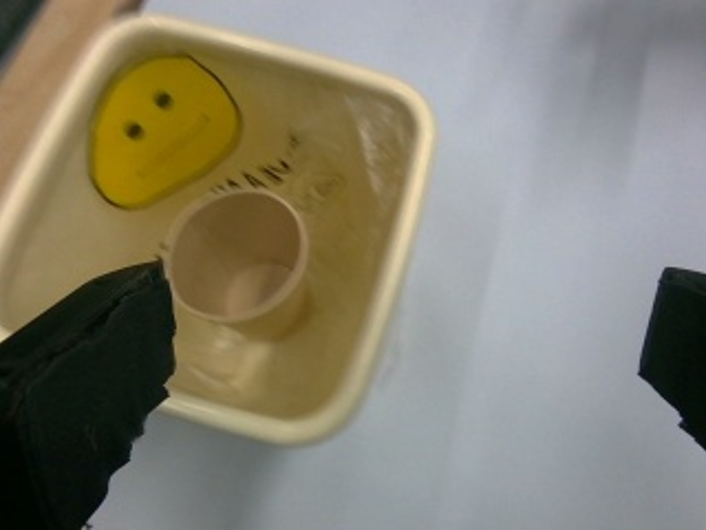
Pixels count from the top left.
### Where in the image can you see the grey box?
I can't spot any grey box.

### Compute the depth of the cup in camera coordinates. [inches] Tell me briefly.
It's roughly 12.2 inches from the lens.

### Estimate depth: the spot at column 279, row 257. [inches] Tell me briefly.
12.4 inches.

### From the spot at column 309, row 325, how far is the spot at column 506, row 219 (inches)? Tell me briefly.
Looks like 6.4 inches.

